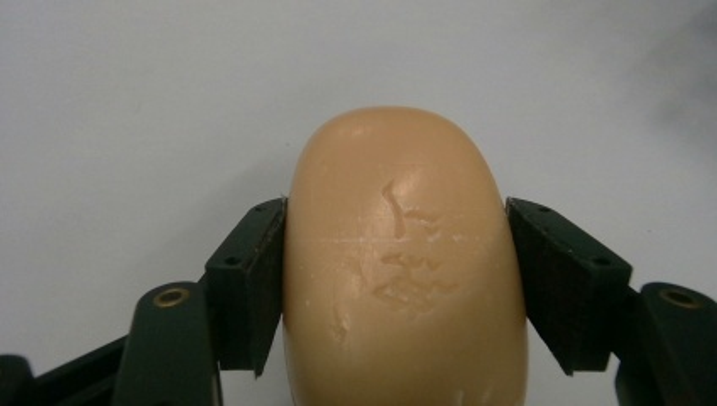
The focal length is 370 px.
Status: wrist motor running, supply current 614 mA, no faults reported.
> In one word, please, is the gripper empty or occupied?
Occupied
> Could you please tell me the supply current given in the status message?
614 mA
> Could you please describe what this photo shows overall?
A smooth, rounded, tan object that looks like a bar of soap sits between the two dark jaws of a gripper. Its surface has some worn, engraved-looking markings. The background is a plain, pale surface.
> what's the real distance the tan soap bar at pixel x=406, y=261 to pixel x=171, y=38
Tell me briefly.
Estimated: 206 mm.
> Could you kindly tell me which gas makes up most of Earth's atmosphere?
Nitrogen
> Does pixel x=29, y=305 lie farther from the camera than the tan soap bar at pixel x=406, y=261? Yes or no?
yes
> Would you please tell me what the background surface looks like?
It is a plain, smooth, whitish-grey surface.
